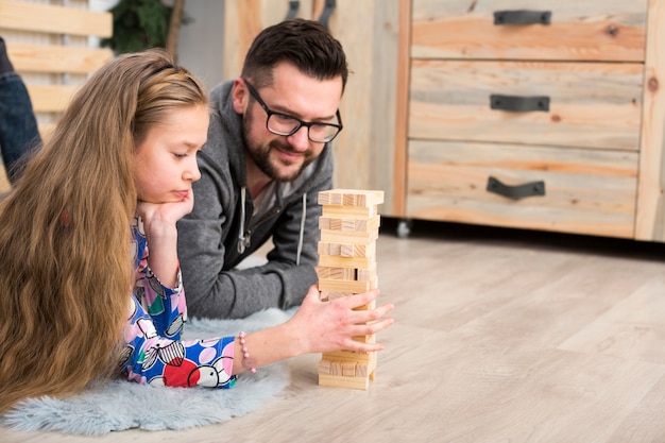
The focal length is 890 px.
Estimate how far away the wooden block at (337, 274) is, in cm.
125.6
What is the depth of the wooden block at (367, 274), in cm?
124.5
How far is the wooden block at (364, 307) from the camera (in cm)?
126.1
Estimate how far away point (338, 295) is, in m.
1.260
